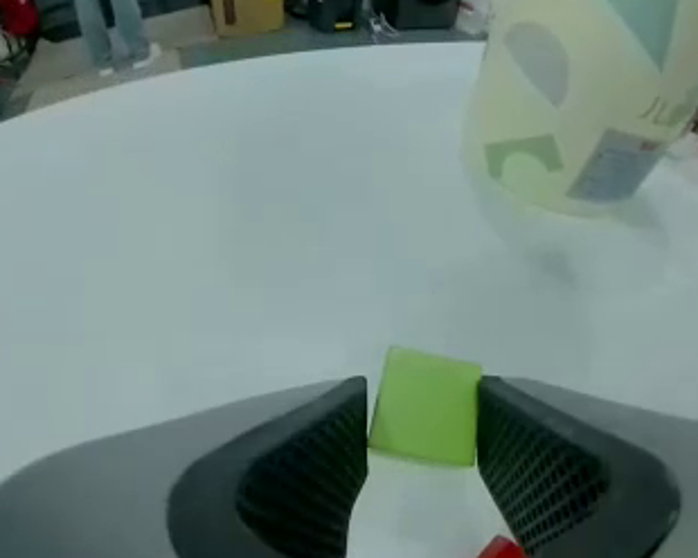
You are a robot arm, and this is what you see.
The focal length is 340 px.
Camera distance of the surface at (x=559, y=187)?
A) 413 mm B) 212 mm
Answer: B
Out of the surface at (x=280, y=212) and the surface at (x=500, y=529), which is closer in?
A) the surface at (x=280, y=212) B) the surface at (x=500, y=529)
Answer: B
Estimate the distance that separates the surface at (x=559, y=187) and the surface at (x=681, y=106).
A) 103 mm B) 325 mm C) 58 mm D) 183 mm
Answer: A
How far is it from the surface at (x=280, y=212) over to the surface at (x=314, y=311)?
A) 343 mm B) 77 mm C) 162 mm
Answer: B
Distance, the surface at (x=500, y=529) to the surface at (x=431, y=266)?
A) 146 mm B) 267 mm
Answer: A
Find the depth of the surface at (x=314, y=311).
A) 192 mm B) 88 mm
Answer: A
